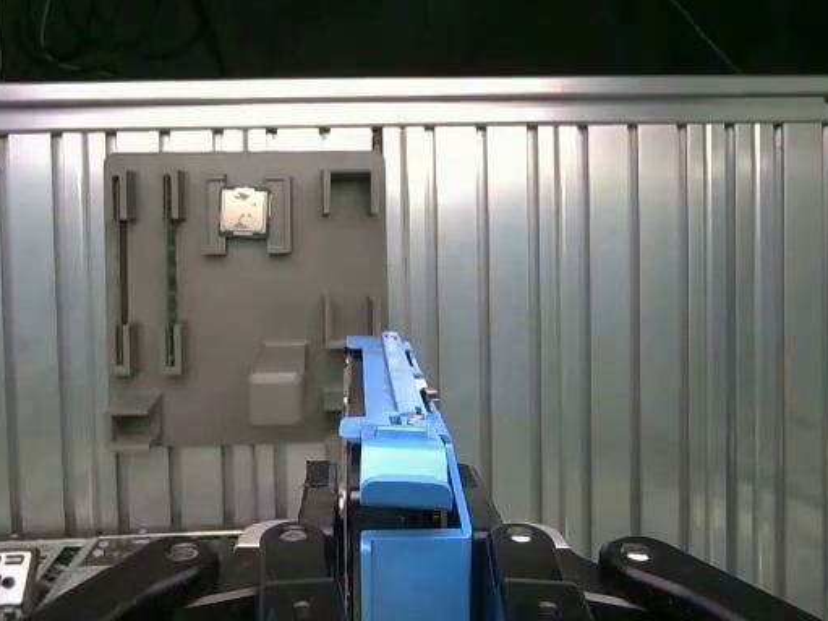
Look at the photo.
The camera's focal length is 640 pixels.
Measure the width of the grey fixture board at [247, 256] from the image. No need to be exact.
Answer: 20 cm
